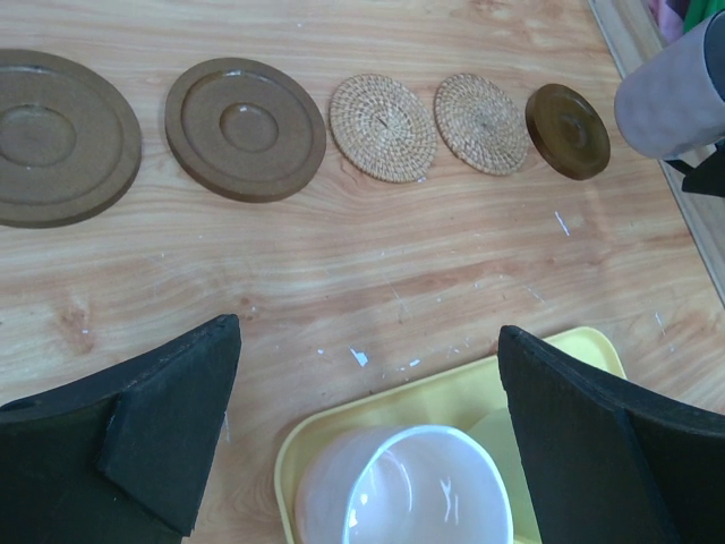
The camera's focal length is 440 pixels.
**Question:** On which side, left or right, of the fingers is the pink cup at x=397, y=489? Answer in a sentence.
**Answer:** Horizontally, the pink cup at x=397, y=489 is offset from the gripper to the right.

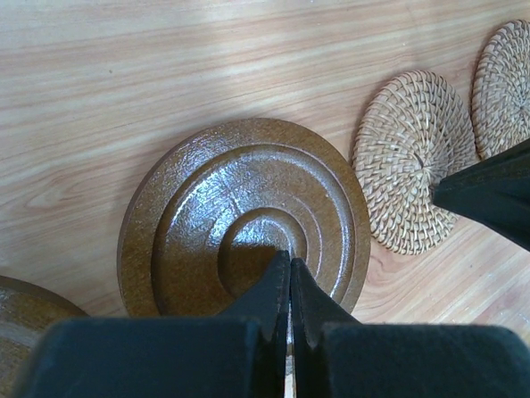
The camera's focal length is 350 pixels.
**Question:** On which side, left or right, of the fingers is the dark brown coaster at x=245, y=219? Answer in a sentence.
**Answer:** Horizontally, the dark brown coaster at x=245, y=219 is offset from the gripper to the left.

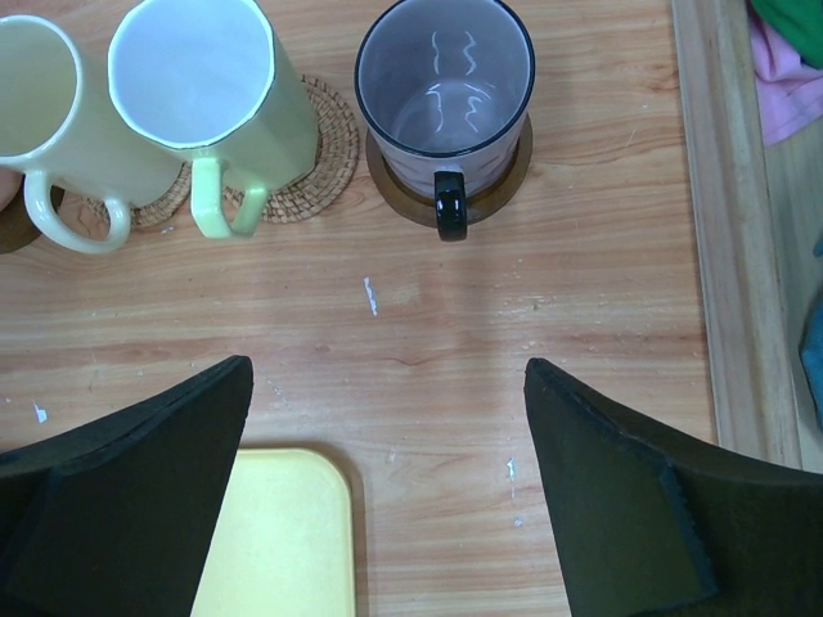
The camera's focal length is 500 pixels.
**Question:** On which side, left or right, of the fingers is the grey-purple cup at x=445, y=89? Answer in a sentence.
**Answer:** Horizontally, the grey-purple cup at x=445, y=89 is offset from the gripper to the right.

